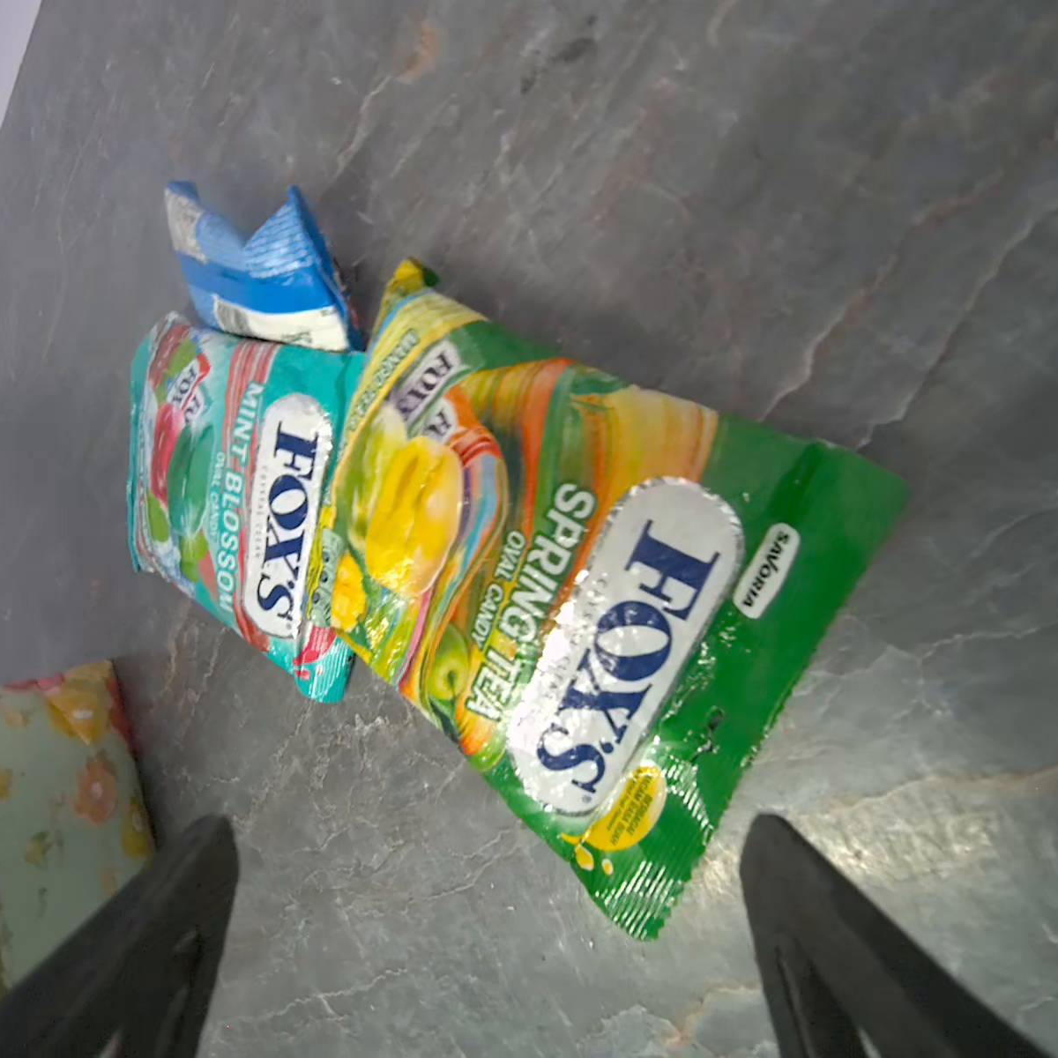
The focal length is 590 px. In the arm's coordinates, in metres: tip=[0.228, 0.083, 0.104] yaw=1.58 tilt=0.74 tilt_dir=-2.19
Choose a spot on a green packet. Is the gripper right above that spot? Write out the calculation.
Green packet: at (592, 642)
Spot straight below the gripper: (662, 704)
Error right in the image: about -0.016 m
Error up in the image: about 0.015 m
Image right, in the arm's axes = (cos(yaw), sin(yaw)) = (cos(1.58), sin(1.58)) = (-0.009, 1.000)
Image up, in the arm's axes = (-sin(yaw), cos(yaw)) = (-1.000, -0.009)
Move = error right * image right + error up * image up = -0.016 * (-0.009, 1.000) + 0.015 * (-1.000, -0.009) = (-0.015, -0.016) m
Target = tip + move = (0.228, 0.083) + (-0.015, -0.016) = (0.213, 0.067) m
Distance to move = sqrt((-0.015)^2 + (-0.016)^2) = 0.022 m
Lined up (within 0.02 m)? 0.022 >= 0.02, so no
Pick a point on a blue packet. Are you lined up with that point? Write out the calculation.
Blue packet: at (264, 267)
Spot straight below the gripper: (662, 704)
Error right in the image: about -0.145 m
Error up in the image: about 0.128 m
Image right, in the arm's axes = (cos(yaw), sin(yaw)) = (cos(1.58), sin(1.58)) = (-0.009, 1.000)
Image up, in the arm's axes = (-sin(yaw), cos(yaw)) = (-1.000, -0.009)
Move = error right * image right + error up * image up = -0.145 * (-0.009, 1.000) + 0.128 * (-1.000, -0.009) = (-0.127, -0.146) m
Target = tip + move = (0.228, 0.083) + (-0.127, -0.146) = (0.101, -0.063) m
Distance to move = sqrt((-0.127)^2 + (-0.146)^2) = 0.194 m
Lined up (within 0.02 m)? 0.194 >= 0.02, so no
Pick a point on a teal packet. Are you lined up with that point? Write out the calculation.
Teal packet: at (237, 494)
Spot straight below the gripper: (662, 704)
Error right in the image: about -0.180 m
Error up in the image: about 0.050 m
Image right, in the arm's axes = (cos(yaw), sin(yaw)) = (cos(1.58), sin(1.58)) = (-0.009, 1.000)
Image up, in the arm's axes = (-sin(yaw), cos(yaw)) = (-1.000, -0.009)
Move = error right * image right + error up * image up = -0.180 * (-0.009, 1.000) + 0.050 * (-1.000, -0.009) = (-0.048, -0.180) m
Target = tip + move = (0.228, 0.083) + (-0.048, -0.180) = (0.180, -0.097) m
Distance to move = sqrt((-0.048)^2 + (-0.180)^2) = 0.186 m
Lined up (within 0.02 m)? 0.186 >= 0.02, so no
